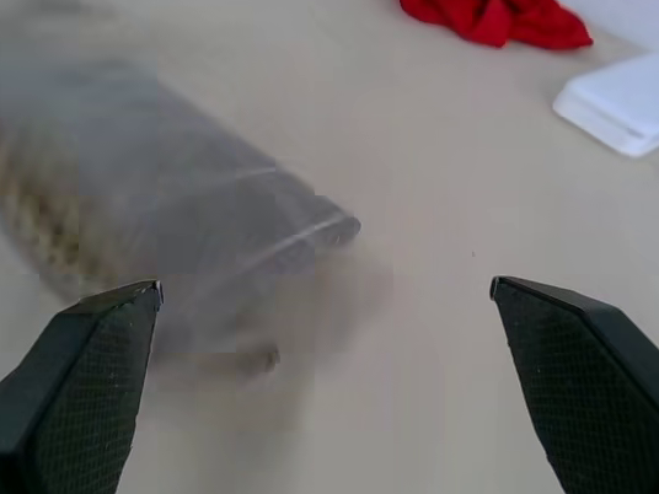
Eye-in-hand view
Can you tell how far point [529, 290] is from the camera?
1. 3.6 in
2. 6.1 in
1.
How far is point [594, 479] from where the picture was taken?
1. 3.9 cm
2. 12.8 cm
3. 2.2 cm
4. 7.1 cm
4.
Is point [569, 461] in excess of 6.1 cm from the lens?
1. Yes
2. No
1.
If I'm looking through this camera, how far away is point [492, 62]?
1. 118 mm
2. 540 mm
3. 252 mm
2.
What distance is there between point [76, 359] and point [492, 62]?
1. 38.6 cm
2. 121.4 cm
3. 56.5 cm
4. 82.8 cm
3.
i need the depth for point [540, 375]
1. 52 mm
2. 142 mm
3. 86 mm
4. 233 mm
3.
